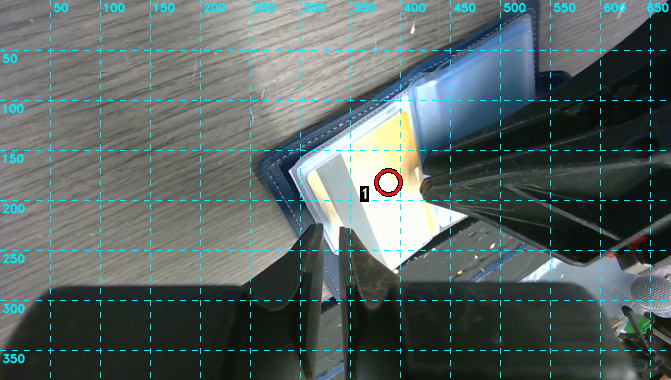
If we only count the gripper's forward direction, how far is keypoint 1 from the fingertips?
About 0.03m.
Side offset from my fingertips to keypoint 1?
0.03m to the right or so.
